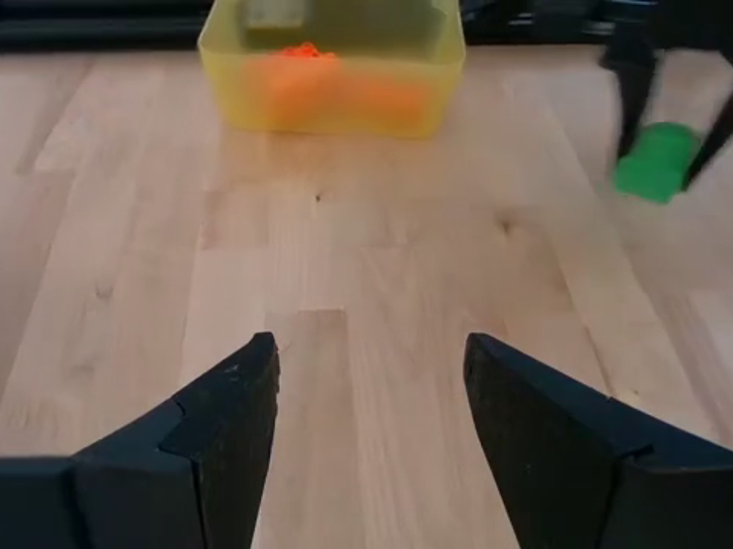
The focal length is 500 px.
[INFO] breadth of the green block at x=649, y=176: 3.1 centimeters
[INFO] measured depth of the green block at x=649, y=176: 28.2 centimeters
